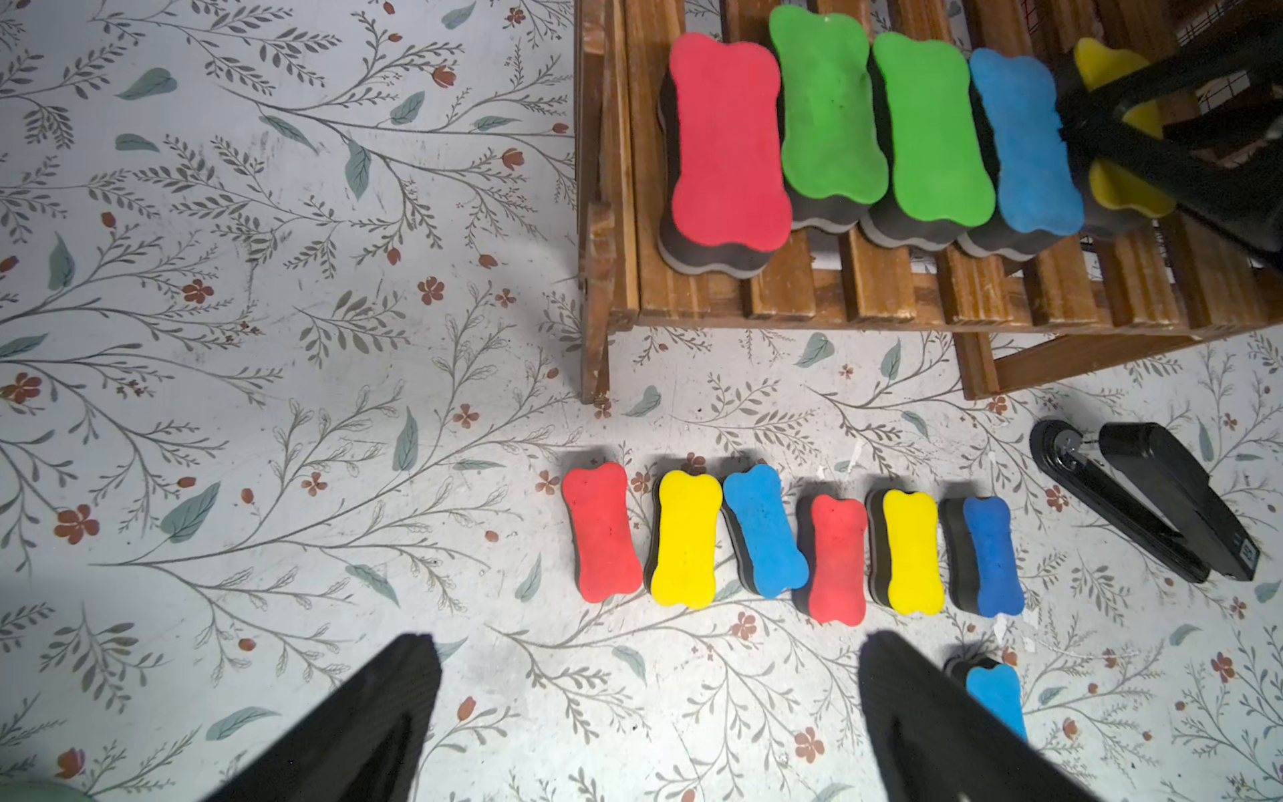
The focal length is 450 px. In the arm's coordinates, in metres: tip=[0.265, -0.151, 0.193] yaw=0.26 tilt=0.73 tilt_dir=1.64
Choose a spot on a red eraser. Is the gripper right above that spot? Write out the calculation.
Red eraser: pixel (595, 491)
Where the gripper would land: (591, 573)
Gap right in the picture ≈ 0.001 m
Gap up in the picture ≈ 0.041 m
Picture right, in the arm's axes = (cos(yaw), sin(yaw)) = (cos(0.26), sin(0.26)) = (0.966, 0.257)
Picture up, in the arm's axes = (-sin(yaw), cos(yaw)) = (-0.257, 0.966)
Move = gap right × picture right + gap up × picture up = 0.001 × (0.966, 0.257) + 0.041 × (-0.257, 0.966) = (-0.010, 0.040) m
Target = tip + move = (0.265, -0.151) + (-0.010, 0.040) = (0.255, -0.111) m
Distance to move = √((-0.010)² + 0.040²) = 0.041 m
Lined up (within 0.02 m)? 0.041 ≥ 0.02, so no
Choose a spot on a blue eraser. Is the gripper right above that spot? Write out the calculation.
Blue eraser: pixel (750, 491)
Where the gripper would land: (591, 573)
Gap right in the picture ≈ 0.096 m
Gap up in the picture ≈ 0.043 m
Picture right, in the arm's axes = (cos(yaw), sin(yaw)) = (cos(0.26), sin(0.26)) = (0.966, 0.257)
Picture up, in the arm's axes = (-sin(yaw), cos(yaw)) = (-0.257, 0.966)
Move = gap right × picture right + gap up × picture up = 0.096 × (0.966, 0.257) + 0.043 × (-0.257, 0.966) = (0.082, 0.066) m
Target = tip + move = (0.265, -0.151) + (0.082, 0.066) = (0.347, -0.085) m
Distance to move = √(0.082² + 0.066²) = 0.105 m
Lined up (within 0.02 m)? 0.105 ≥ 0.02, so no
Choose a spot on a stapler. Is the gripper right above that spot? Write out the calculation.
Stapler: pixel (1156, 466)
Where the gripper would land: (591, 573)
Gap right in the picture ≈ 0.347 m
Gap up in the picture ≈ 0.057 m
Picture right, in the arm's axes = (cos(yaw), sin(yaw)) = (cos(0.26), sin(0.26)) = (0.966, 0.257)
Picture up, in the arm's axes = (-sin(yaw), cos(yaw)) = (-0.257, 0.966)
Move = gap right × picture right + gap up × picture up = 0.347 × (0.966, 0.257) + 0.057 × (-0.257, 0.966) = (0.321, 0.144) m
Target = tip + move = (0.265, -0.151) + (0.321, 0.144) = (0.586, -0.007) m
Distance to move = √(0.321² + 0.144²) = 0.352 m
Lined up (within 0.02 m)? 0.352 ≥ 0.02, so no
